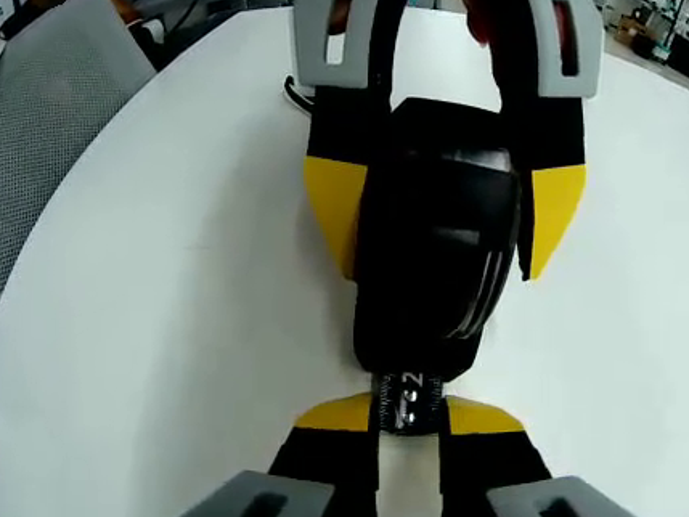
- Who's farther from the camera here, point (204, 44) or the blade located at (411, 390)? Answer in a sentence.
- From the camera's viewpoint, the farther of point (204, 44) and the blade located at (411, 390) is point (204, 44).
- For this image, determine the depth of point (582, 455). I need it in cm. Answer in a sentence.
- From where the picture was taken, point (582, 455) is about 10.3 cm away.
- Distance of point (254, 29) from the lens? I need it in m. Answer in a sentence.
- The depth of point (254, 29) is 0.372 m.
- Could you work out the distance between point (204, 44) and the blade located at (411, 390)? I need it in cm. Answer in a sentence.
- From point (204, 44) to the blade located at (411, 390) it is 46.5 cm.
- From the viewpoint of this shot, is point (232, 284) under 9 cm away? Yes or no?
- No.
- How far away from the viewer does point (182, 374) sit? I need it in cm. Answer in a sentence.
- Point (182, 374) sits 13.9 cm from the camera.
